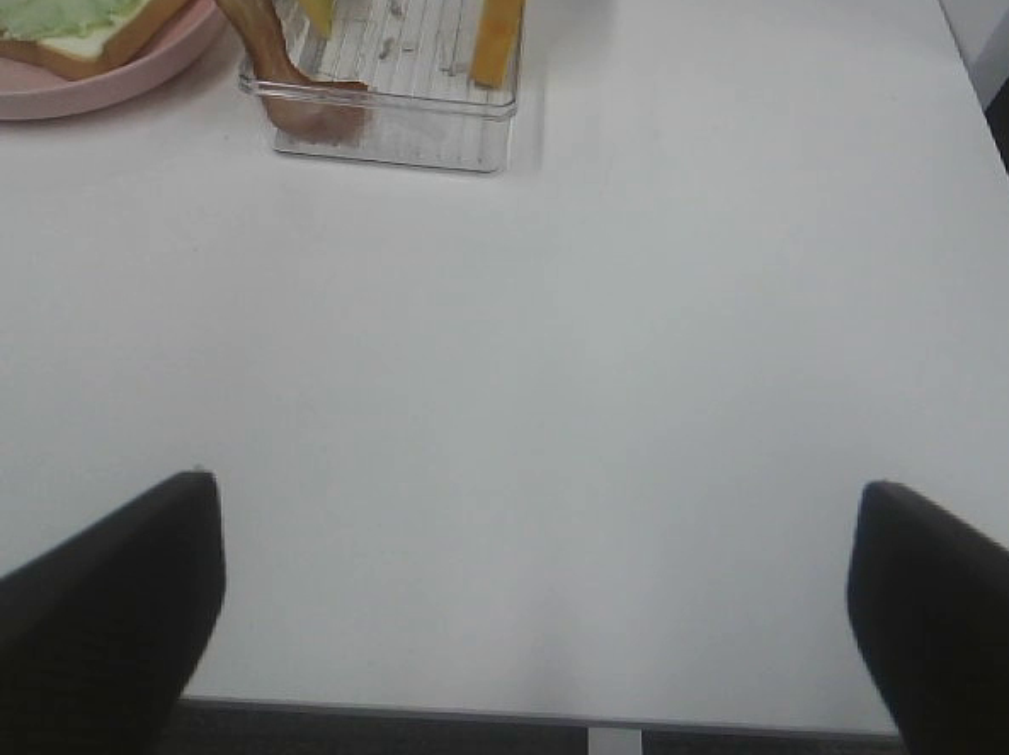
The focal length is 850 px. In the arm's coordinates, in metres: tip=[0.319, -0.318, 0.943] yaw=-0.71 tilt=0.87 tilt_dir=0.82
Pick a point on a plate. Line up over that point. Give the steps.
Plate: at (104, 89)
Spot straight below the gripper: (500, 690)
Gap right in the image ≈ -0.201 m
Gap up in the image ≈ 0.273 m
Image right, in the arm's axes = (cos(yaw), sin(yaw)) = (cos(-0.71), sin(-0.71)) = (0.758, -0.652)
Image up, in the arm's axes = (-sin(yaw), cos(yaw)) = (0.652, 0.758)
Move = gap right * image right + gap up * image up = -0.201 * (0.758, -0.652) + 0.273 * (0.652, 0.758) = (0.026, 0.338) m
Target = tip + move = (0.319, -0.318) + (0.026, 0.338) = (0.345, 0.020) m
Distance to move = sqrt(0.026^2 + 0.338^2) = 0.339 m
Lined up already (within 0.02 m)? 0.339 >= 0.02, so no
